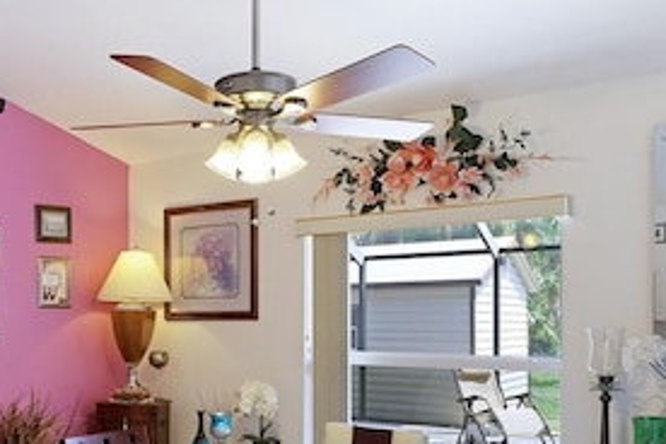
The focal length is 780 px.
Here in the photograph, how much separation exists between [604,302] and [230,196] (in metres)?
1.98

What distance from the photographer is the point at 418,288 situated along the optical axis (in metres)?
4.10

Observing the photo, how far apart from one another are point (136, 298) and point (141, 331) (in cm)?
27

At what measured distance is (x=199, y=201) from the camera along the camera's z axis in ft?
14.5

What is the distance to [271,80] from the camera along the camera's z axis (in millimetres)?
2070

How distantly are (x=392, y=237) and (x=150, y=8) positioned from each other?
5.80 feet

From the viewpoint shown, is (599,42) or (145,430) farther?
(145,430)

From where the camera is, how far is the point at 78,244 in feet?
14.2

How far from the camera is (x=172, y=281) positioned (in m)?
4.49

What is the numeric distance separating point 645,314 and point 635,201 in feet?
1.49

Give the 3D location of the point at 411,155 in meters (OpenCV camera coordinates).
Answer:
(0.34, -0.29, 3.80)

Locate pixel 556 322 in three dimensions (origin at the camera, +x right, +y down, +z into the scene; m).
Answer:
(0.97, 0.46, 3.66)

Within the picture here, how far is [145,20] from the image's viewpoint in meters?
3.12

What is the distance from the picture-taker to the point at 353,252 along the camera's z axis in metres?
4.27

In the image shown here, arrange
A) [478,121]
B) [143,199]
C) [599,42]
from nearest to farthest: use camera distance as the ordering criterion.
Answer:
[599,42], [478,121], [143,199]

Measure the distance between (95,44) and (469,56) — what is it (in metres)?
1.55

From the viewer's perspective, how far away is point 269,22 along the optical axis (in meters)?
3.08

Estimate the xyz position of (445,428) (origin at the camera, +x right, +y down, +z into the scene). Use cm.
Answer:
(56, 106, 400)

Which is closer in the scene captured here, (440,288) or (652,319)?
(652,319)

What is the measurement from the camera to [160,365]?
4.50 metres

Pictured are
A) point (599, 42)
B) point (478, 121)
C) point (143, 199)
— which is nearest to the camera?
point (599, 42)

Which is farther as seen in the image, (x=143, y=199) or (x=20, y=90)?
(x=143, y=199)

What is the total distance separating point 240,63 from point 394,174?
91 centimetres
